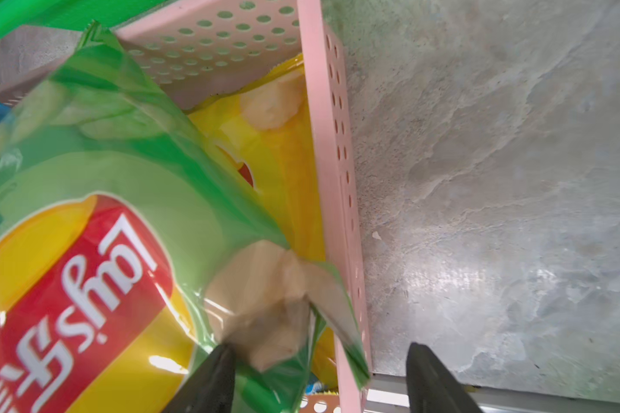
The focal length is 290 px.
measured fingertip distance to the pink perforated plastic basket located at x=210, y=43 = 6.8 in.
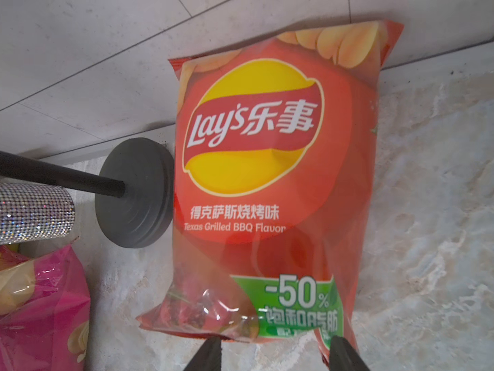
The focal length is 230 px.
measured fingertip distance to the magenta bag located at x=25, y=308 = 10.3 in.
